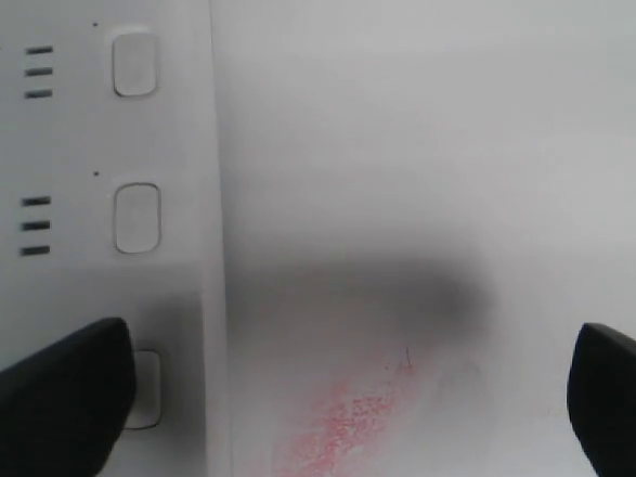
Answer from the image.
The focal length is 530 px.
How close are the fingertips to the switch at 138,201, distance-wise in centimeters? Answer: roughly 6.9 centimeters
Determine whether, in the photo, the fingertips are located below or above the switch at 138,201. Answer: below
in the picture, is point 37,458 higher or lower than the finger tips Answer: lower
